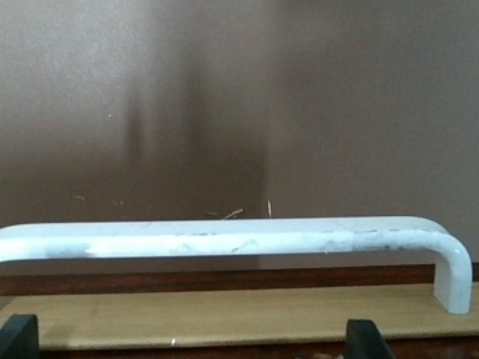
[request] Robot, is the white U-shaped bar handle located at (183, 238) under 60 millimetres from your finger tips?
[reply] Yes
